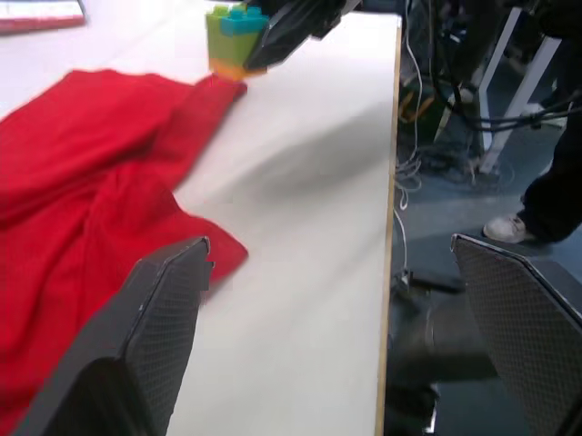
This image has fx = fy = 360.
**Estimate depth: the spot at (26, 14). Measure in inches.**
19.8in.

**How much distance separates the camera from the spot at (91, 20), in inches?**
21.9in or so.

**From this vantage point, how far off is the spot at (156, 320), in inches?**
Approximately 2.5in.

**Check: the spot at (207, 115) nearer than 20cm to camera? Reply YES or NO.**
NO

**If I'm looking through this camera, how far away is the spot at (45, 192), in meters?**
0.272m.

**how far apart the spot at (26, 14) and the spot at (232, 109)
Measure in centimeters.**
38.9cm or so.

